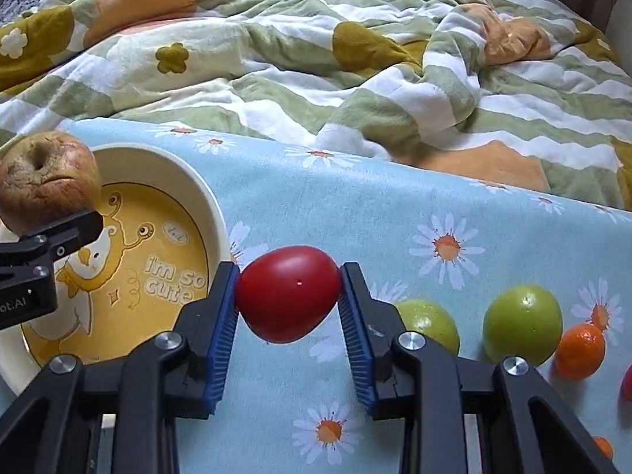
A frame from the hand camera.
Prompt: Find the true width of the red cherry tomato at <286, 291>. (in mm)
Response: Probably around 34 millimeters.

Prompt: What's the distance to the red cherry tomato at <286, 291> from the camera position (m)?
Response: Looks like 0.10 meters.

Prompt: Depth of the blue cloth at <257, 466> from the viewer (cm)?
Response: About 16 centimeters from the camera.

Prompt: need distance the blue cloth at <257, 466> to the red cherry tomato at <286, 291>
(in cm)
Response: About 14 centimeters, straight-line.

